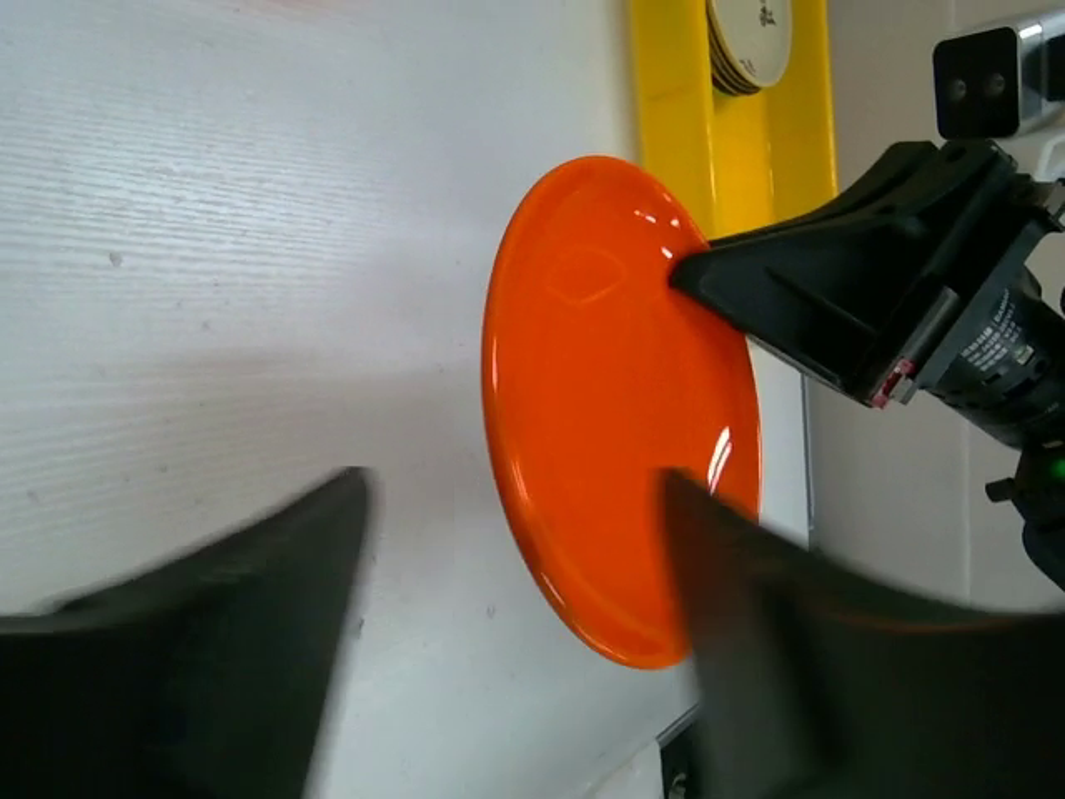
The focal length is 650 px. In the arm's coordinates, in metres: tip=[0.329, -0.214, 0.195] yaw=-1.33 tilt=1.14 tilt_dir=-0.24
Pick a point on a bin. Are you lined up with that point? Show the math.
Bin: at (674, 100)
Where the gripper would land if it went straight down: (493, 478)
Offset right in the picture ≈ 0.297 m
Offset up in the picture ≈ 0.253 m
Picture right, in the arm's axes = (cos(yaw), sin(yaw)) = (cos(-1.33), sin(-1.33)) = (0.238, -0.971)
Picture up, in the arm's axes = (-sin(yaw), cos(yaw)) = (0.971, 0.238)
Move = offset right × picture right + offset up × picture up = 0.297 × (0.238, -0.971) + 0.253 × (0.971, 0.238) = (0.316, -0.228) m
Target = tip + move = (0.329, -0.214) + (0.316, -0.228) = (0.645, -0.442) m
Distance to move = √(0.316² + (-0.228)²) = 0.390 m
Lined up (within 0.02 m)? 0.390 ≥ 0.02, so no
